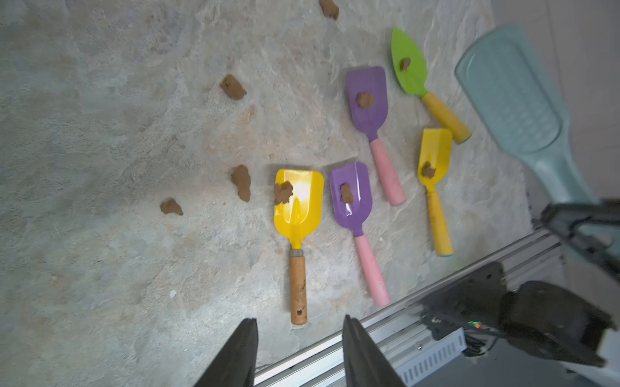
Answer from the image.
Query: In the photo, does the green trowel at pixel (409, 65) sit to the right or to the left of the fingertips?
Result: Right
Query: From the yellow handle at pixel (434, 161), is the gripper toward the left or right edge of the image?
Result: Left
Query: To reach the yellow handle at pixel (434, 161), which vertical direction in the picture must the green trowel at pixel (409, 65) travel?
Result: Down
